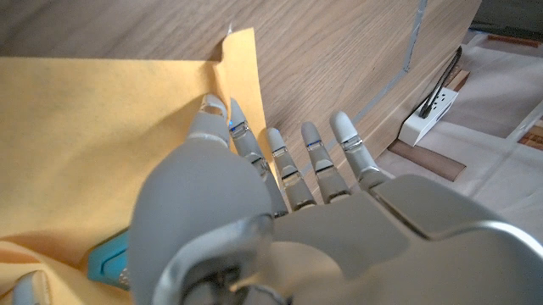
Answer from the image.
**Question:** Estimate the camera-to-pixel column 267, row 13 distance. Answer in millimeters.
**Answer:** 122 mm

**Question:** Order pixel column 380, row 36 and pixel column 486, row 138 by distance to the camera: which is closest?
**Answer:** Pixel column 380, row 36

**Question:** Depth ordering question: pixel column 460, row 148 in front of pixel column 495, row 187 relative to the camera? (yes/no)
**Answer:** No

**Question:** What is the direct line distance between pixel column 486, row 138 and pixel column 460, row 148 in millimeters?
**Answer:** 55 mm

